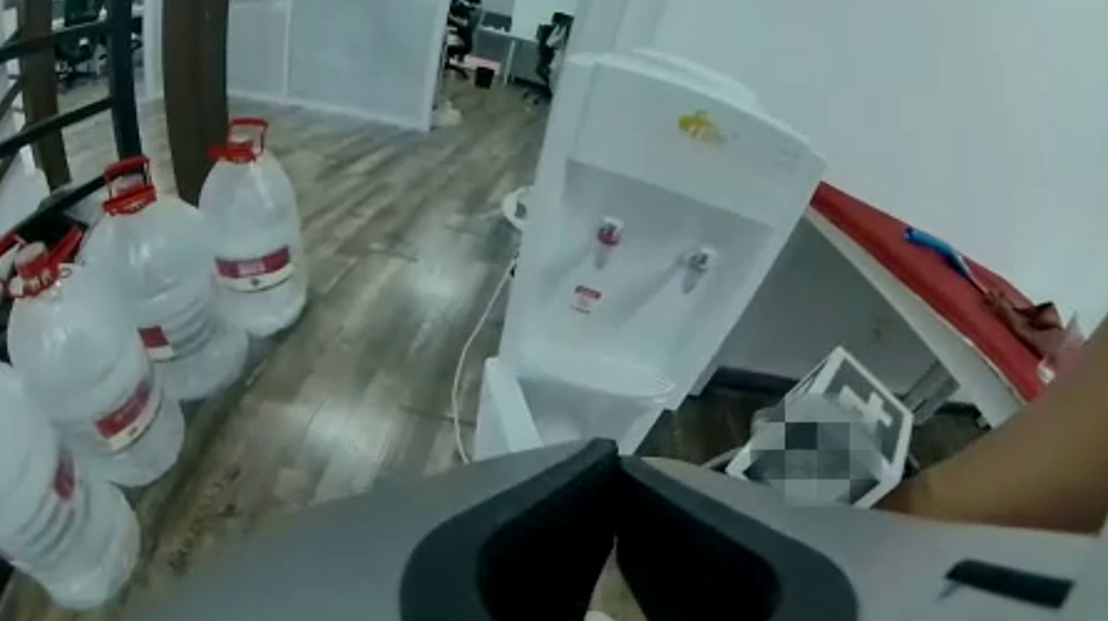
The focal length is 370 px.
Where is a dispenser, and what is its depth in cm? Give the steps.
Pixel: (649, 239)
Edge pixels: (523, 239), (746, 308)
Span in the image = sqrt((746 - 523)**2 + (308 - 239)**2) = 233 px
Physical span ~ 28.8 cm
Distance = focal length * physical span / span in the image = 370 * 28.8 / 233 = 45.7 cm
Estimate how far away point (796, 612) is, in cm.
4.1
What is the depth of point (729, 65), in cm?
68.3
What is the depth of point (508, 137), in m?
2.84
